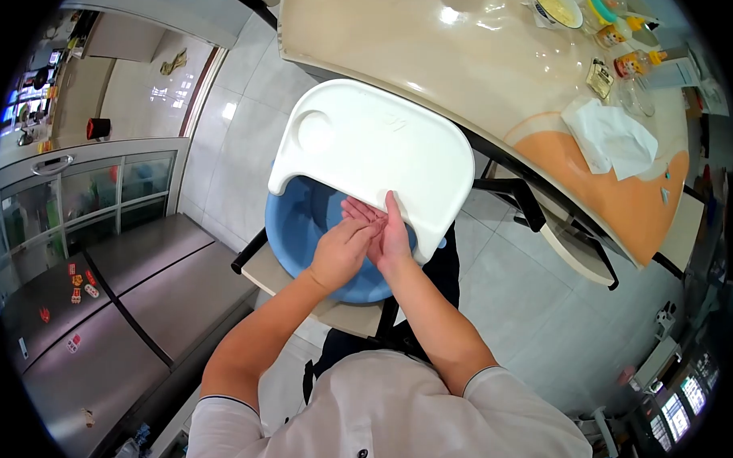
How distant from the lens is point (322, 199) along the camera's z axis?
0.619 m

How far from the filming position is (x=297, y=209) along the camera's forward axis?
0.598m

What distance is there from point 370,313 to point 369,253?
198mm

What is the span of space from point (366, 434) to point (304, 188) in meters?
0.527

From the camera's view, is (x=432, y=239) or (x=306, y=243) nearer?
(x=432, y=239)

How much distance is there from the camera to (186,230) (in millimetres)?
1382

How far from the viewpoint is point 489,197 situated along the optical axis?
1094mm

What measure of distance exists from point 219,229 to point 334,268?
4.272 ft

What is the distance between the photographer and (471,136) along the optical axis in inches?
19.22

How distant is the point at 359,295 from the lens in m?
0.529

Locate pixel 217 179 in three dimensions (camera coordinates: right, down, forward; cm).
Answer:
(-89.0, -29.4, 126.3)

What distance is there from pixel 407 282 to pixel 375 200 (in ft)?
0.512

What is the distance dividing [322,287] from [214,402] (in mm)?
255

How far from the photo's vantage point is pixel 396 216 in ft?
1.362

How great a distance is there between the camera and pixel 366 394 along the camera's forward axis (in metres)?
0.264

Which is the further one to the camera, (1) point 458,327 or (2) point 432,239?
(2) point 432,239

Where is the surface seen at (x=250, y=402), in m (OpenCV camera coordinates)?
(-0.171, 0.256, 0.267)

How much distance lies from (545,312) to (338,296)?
1.404 meters

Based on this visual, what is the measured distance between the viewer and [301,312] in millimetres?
374

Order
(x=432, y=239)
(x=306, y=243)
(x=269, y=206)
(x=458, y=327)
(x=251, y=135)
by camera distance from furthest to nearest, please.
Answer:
(x=251, y=135) > (x=306, y=243) > (x=269, y=206) > (x=432, y=239) > (x=458, y=327)

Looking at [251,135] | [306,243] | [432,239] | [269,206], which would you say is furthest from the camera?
[251,135]

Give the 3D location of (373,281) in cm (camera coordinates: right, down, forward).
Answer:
(1.5, 11.3, 52.6)
